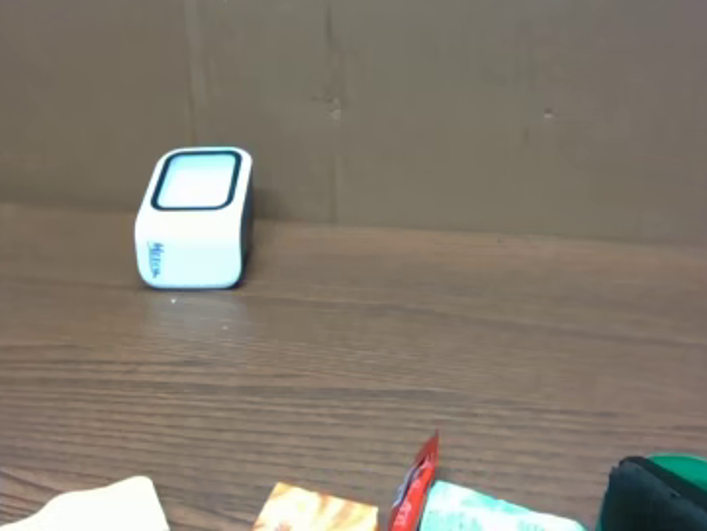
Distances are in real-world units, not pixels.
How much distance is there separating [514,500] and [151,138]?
19.96 inches

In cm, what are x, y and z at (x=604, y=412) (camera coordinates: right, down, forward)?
(14.6, 8.6, 38.5)

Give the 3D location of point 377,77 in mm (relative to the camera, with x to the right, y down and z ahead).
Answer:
(20, -171, 577)

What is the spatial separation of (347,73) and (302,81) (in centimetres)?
4.4

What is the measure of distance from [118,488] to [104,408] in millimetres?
85

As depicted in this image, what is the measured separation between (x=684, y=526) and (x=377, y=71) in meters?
0.537

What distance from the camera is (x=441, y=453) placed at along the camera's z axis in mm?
357

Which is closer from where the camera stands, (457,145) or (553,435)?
(553,435)

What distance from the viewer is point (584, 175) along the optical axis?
1.889ft

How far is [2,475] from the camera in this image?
339mm

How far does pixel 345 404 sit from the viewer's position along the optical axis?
1.287 ft

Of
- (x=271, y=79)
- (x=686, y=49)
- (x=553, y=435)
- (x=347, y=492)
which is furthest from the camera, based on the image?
(x=271, y=79)

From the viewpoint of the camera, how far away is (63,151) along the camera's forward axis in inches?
27.06

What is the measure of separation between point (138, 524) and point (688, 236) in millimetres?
509

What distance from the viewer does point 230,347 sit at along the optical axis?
448mm

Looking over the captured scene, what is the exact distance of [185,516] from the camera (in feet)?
1.037

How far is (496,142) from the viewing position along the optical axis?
579 mm

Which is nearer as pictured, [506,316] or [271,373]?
[271,373]

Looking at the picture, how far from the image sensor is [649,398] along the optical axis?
0.396 metres

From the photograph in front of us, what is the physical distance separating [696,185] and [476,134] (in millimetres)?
188

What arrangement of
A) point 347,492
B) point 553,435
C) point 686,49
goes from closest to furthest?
point 347,492, point 553,435, point 686,49

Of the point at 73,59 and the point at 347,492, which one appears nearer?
the point at 347,492

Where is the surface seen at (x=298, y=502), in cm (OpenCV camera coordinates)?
(-2.6, 10.9, 29.4)
